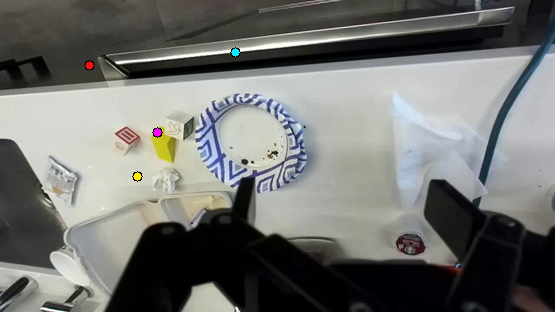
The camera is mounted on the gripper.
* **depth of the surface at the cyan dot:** 49.7 centimeters.
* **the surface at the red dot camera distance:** 63.1 centimeters.
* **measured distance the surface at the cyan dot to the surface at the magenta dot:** 18.5 centimeters.
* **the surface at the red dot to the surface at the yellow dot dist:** 24.6 centimeters.
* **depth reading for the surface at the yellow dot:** 60.3 centimeters.
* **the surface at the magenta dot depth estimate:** 52.9 centimeters.
